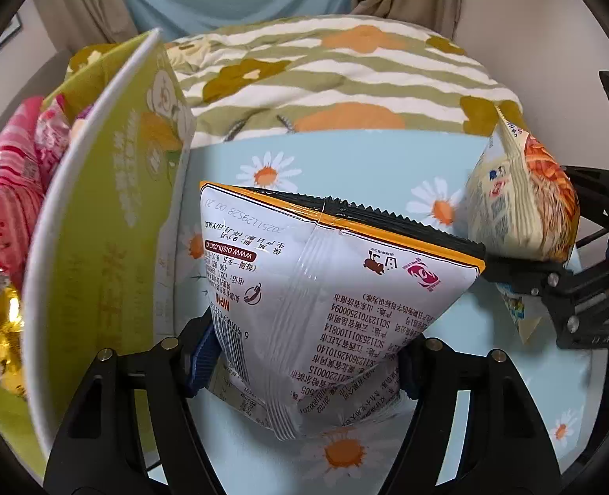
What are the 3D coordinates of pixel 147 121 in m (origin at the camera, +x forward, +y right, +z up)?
(0.112, -0.098, 0.076)

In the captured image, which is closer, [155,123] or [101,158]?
[101,158]

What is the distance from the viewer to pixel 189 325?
87mm

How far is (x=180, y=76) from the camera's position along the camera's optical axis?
0.563 meters

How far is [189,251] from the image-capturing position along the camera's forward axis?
0.541 feet

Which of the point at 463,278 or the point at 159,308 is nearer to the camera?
the point at 463,278

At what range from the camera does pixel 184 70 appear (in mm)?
569

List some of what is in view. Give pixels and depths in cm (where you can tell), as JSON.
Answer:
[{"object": "white snack bag", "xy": [328, 307]}, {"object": "green box", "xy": [96, 248], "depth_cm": 7.6}]

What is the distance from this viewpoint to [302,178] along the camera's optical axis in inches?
7.02

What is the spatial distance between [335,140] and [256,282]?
0.541 feet

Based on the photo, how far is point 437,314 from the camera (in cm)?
7.2

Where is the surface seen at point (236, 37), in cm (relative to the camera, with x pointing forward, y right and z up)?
(60.6, -25.0, 76.3)

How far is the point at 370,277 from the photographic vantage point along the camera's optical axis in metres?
0.070

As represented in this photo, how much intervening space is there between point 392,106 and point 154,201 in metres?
0.516

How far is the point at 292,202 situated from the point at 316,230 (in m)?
0.014

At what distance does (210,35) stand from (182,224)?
923mm

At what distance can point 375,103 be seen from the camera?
0.454 m

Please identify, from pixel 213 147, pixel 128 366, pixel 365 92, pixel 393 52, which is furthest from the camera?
pixel 393 52
